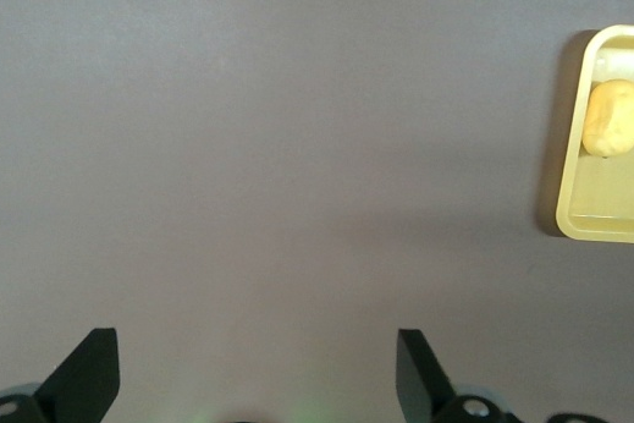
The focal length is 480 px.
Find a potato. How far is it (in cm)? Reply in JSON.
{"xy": [617, 111], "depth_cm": 55.1}
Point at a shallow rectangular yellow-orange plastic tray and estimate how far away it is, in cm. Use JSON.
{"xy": [619, 197], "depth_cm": 60.8}
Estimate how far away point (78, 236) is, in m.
0.647
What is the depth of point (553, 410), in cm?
67.2
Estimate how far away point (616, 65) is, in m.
0.576
